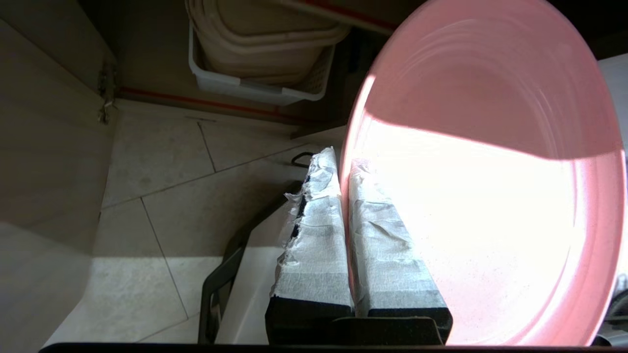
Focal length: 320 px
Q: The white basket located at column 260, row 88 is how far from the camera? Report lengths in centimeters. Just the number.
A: 58.8
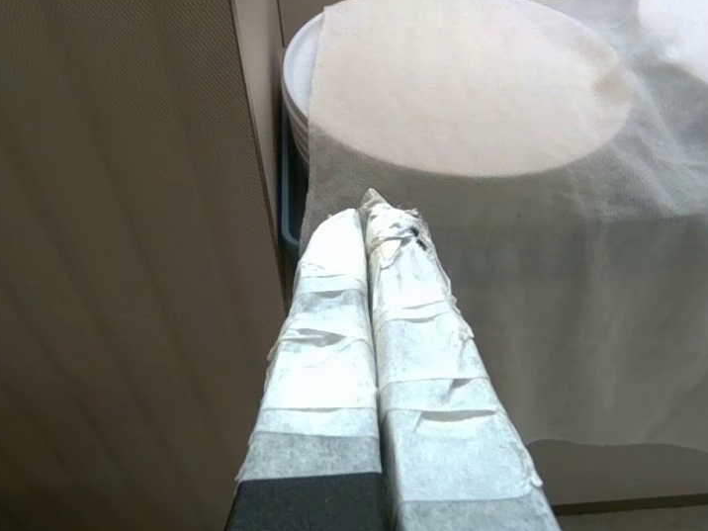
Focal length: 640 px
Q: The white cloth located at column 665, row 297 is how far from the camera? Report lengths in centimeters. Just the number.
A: 43.2
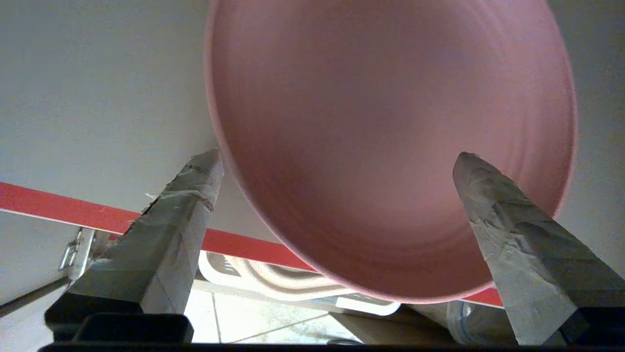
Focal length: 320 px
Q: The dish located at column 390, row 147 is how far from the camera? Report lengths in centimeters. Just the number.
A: 16.7
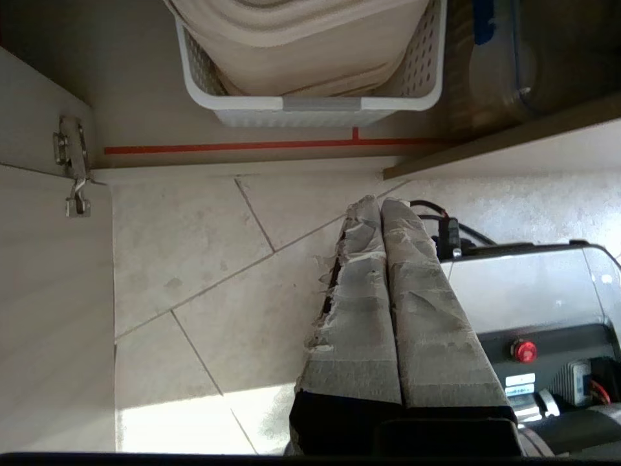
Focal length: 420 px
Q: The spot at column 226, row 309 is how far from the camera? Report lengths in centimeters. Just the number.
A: 68.8
